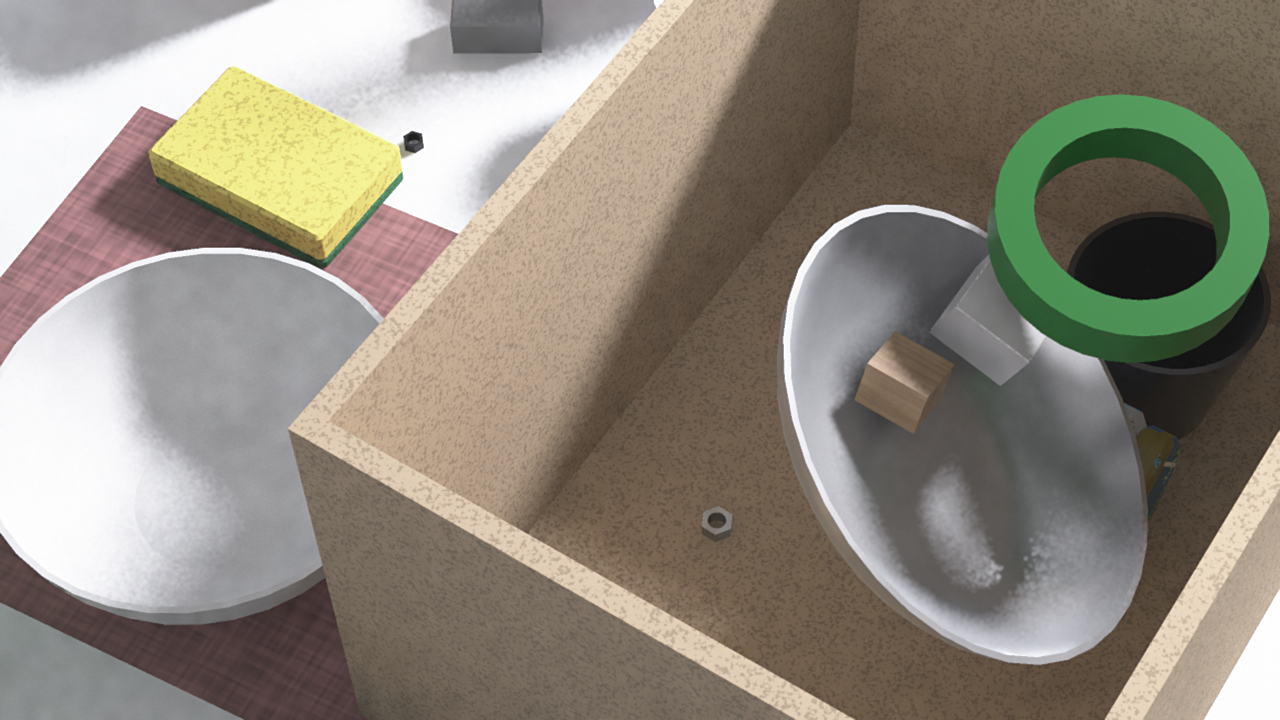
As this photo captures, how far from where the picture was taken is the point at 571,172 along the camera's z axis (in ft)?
3.055

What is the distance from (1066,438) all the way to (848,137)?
0.252m

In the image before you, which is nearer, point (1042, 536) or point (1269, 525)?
point (1269, 525)

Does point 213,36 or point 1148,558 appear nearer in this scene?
point 1148,558

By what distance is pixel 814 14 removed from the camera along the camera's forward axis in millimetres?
1085

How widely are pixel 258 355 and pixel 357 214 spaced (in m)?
0.096

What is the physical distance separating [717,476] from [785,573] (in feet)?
0.190

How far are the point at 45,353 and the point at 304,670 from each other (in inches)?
7.25

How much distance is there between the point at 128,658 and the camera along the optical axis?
41.07 inches

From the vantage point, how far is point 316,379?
1.101 metres

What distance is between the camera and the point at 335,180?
1161 mm

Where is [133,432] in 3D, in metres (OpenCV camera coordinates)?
(-0.230, 0.033, 1.100)

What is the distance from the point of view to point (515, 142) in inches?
47.42

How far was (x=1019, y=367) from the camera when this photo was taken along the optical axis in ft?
3.148

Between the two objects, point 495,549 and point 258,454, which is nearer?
point 495,549

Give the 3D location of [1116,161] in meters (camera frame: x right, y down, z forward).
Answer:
(0.218, -0.091, 1.108)

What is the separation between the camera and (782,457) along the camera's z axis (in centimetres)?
109.2
